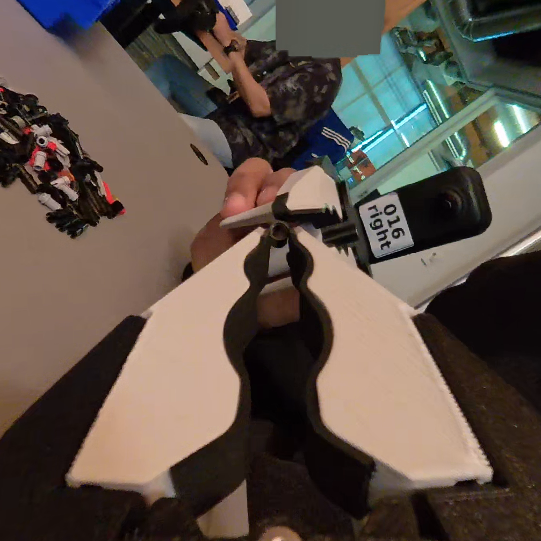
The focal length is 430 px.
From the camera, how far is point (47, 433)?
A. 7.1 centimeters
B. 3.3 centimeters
A
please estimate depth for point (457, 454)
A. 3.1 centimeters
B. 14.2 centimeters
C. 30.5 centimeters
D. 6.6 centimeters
D
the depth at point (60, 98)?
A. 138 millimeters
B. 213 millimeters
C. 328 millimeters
C
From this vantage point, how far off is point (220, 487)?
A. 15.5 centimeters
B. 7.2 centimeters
B
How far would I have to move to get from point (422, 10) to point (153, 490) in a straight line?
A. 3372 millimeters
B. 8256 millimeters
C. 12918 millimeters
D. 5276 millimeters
D
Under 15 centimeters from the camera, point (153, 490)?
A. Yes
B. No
A
